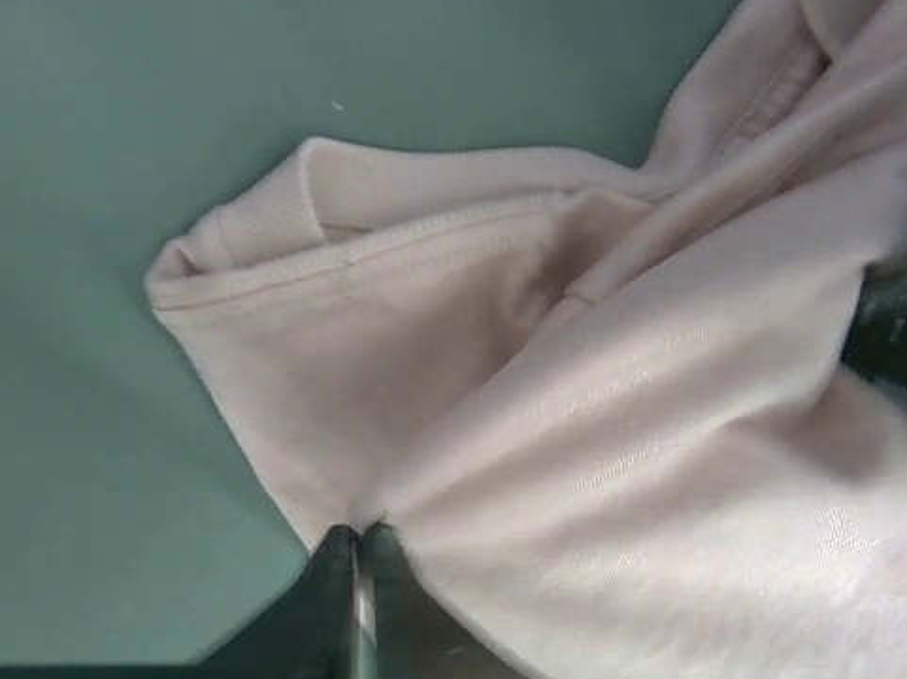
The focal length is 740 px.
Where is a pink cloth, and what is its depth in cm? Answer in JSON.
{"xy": [555, 361], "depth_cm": 14.7}
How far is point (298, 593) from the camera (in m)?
0.10
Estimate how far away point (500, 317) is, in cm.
17.4
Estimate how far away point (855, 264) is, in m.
0.14
